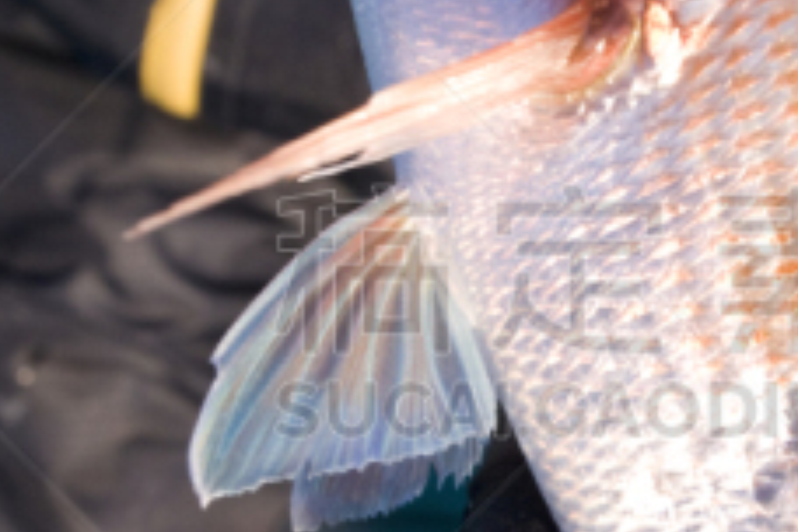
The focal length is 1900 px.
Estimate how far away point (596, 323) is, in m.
0.478
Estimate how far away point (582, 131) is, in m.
0.468
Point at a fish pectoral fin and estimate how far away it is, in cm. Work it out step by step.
Position in the image: (463, 96)
Opposite edges: (127, 229), (673, 19)
Size in the image = sqrt((673 - 127)^2 + (229 - 19)^2) = 585 px
Actual size: about 14.1 cm
Distance from the camera = focal length * actual size / size in the image = 1900 * 14.1 / 585 = 45.8 cm
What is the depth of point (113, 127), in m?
0.747
